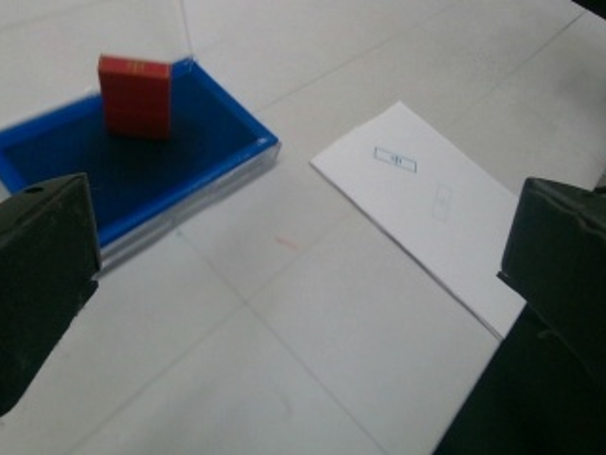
1. Suppose the small red rectangular block at 135,97 gets flicked horizontally so it crosses the whole picture before leaving. Does it go right or left?
Right
2. For the part of the shallow blue tray at 50,154 to be deleted by the crop, which half of the frame should be trimmed off, left or right?
Left
